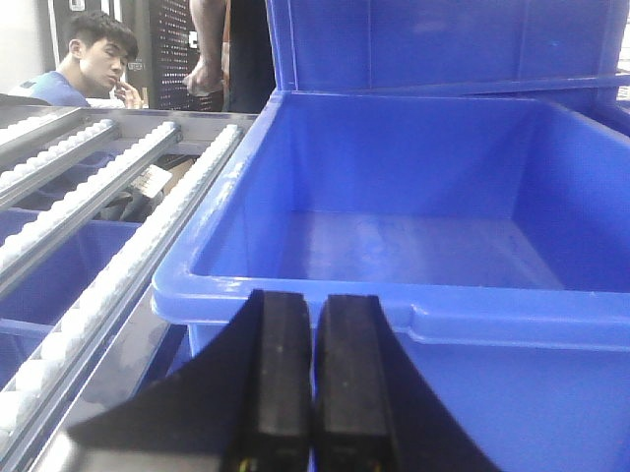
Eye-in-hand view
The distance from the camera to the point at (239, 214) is 0.336 m.
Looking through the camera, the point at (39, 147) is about 1.063 m away.
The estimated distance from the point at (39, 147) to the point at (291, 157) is 0.687 m.
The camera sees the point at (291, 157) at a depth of 0.658 m.
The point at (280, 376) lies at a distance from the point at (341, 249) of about 0.508 m.
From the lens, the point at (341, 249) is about 0.592 m away.
